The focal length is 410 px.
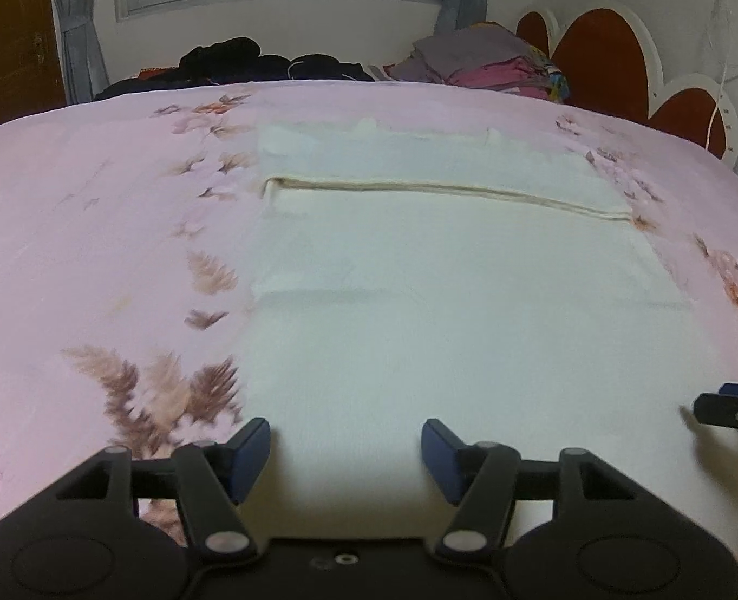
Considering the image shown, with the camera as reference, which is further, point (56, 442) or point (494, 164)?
point (494, 164)

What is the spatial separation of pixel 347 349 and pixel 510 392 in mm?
83

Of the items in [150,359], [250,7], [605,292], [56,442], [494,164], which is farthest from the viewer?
[250,7]

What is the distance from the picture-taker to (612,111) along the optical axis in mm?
1255

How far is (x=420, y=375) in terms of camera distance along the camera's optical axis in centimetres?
18.9

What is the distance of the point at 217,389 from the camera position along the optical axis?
18.1 centimetres

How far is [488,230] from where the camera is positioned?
29.8cm

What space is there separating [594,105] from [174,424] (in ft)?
5.887

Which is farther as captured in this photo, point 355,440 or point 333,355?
point 333,355

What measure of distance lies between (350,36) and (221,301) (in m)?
2.021

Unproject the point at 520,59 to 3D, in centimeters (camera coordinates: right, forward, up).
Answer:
(61.6, 132.6, 97.8)

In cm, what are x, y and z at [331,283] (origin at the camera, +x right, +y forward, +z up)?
(-2.2, 23.2, 1.0)

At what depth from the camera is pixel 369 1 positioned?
1622 mm

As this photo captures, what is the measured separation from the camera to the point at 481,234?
0.962 ft

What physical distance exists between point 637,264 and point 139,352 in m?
0.386

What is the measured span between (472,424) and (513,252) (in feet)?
0.502

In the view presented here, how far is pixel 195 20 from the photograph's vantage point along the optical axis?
1474 millimetres

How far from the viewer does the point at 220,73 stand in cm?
122.8

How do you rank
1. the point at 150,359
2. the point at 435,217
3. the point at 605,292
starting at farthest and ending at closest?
the point at 435,217 → the point at 605,292 → the point at 150,359

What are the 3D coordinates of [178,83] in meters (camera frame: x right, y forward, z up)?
(-0.603, 1.061, 0.720)

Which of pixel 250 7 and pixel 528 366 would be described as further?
pixel 250 7

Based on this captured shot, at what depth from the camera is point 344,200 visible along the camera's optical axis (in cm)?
31.4

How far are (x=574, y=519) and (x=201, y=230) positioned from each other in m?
0.282
